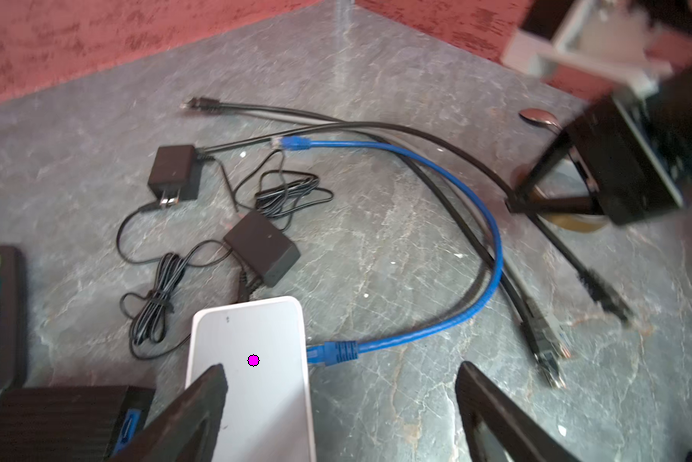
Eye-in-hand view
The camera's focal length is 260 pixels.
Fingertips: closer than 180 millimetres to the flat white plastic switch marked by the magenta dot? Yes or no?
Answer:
yes
